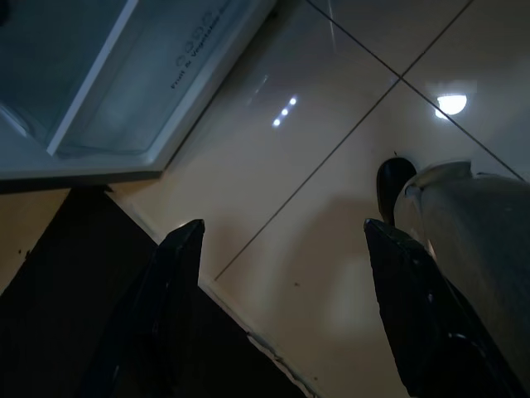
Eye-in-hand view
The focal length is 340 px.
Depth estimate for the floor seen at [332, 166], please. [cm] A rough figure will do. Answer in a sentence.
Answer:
From the lens, the floor seen at [332, 166] is about 59 centimetres away.
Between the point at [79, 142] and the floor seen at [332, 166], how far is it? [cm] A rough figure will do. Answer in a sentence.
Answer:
The segment joining the floor seen at [332, 166] and the point at [79, 142] has a length of 39 centimetres.
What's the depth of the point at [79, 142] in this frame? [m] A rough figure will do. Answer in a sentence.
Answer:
The point at [79, 142] sits 0.42 metres from the camera.
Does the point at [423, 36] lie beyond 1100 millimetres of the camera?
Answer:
No.
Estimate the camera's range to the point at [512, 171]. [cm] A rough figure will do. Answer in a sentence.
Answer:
The point at [512, 171] sits 52 centimetres from the camera.
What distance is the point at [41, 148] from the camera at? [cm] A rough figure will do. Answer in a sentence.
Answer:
Relative to the camera, the point at [41, 148] sits at a depth of 40 centimetres.
